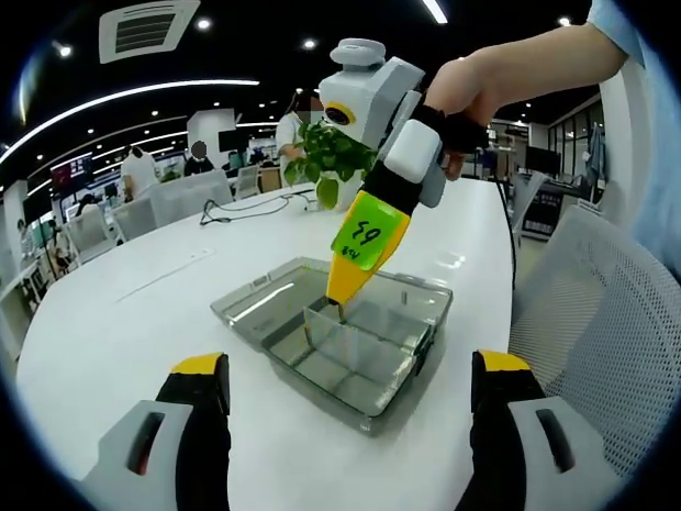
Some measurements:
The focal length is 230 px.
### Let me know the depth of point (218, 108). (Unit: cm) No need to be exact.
421 cm

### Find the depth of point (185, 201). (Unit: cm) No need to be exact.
95 cm

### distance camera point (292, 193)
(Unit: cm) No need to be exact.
107 cm

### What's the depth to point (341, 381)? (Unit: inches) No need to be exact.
7 in

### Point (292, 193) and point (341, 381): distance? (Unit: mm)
997 mm

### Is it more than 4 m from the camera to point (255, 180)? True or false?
false

